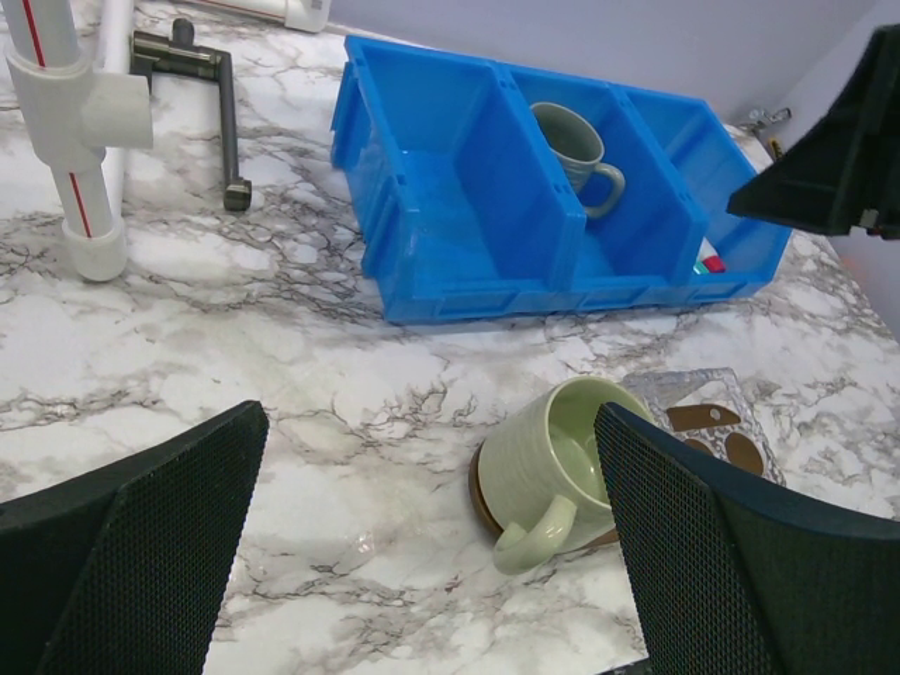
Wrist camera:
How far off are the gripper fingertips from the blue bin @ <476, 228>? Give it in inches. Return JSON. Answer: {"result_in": 17.3}
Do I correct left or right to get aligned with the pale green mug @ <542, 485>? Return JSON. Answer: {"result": "right"}
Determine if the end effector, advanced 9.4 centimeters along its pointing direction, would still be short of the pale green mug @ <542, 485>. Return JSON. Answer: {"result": false}
